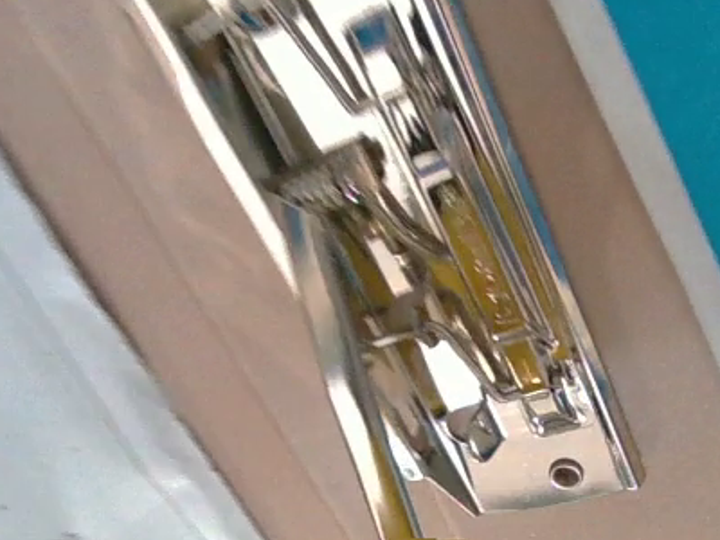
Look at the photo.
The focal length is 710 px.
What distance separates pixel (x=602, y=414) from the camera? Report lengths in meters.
about 0.105 m
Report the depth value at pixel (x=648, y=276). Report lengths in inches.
about 3.8 in
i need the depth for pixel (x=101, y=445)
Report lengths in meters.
about 0.140 m
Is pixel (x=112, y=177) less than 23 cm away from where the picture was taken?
yes
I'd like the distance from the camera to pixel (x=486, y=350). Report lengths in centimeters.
about 10.5 cm
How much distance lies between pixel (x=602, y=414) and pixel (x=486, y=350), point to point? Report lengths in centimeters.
about 2.1 cm
